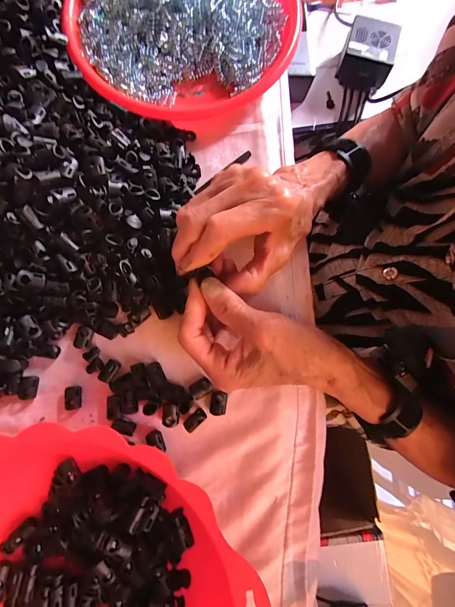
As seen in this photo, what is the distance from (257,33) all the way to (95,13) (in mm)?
159

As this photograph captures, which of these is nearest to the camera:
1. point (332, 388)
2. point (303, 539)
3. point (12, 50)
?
point (332, 388)

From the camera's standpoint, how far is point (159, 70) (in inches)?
12.12

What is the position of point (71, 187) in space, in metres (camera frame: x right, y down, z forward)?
(-0.124, -0.092, 0.250)

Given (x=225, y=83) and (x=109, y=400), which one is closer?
(x=109, y=400)

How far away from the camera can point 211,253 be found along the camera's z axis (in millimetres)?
212

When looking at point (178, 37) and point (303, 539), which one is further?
point (178, 37)

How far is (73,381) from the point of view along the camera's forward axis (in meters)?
0.277

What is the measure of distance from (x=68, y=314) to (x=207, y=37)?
29.9 cm

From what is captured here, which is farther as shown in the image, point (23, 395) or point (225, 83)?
point (225, 83)

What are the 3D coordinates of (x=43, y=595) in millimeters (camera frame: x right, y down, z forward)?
(-141, 225, 241)

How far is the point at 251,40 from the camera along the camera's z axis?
315 mm

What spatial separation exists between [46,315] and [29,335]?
0.067 ft

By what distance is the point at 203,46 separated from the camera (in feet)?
1.027

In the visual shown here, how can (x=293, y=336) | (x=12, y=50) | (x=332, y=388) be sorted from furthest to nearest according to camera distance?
(x=12, y=50), (x=332, y=388), (x=293, y=336)

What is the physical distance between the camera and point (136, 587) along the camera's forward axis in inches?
9.06

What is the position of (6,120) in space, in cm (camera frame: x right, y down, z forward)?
(-17.3, -14.3, 24.6)

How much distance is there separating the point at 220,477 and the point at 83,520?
10.8 centimetres

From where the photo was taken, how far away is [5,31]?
0.301 meters

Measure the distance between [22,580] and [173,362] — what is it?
199 mm

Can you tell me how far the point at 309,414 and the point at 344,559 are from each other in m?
0.451

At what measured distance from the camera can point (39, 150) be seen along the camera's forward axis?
245mm

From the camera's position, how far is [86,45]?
1.003 feet
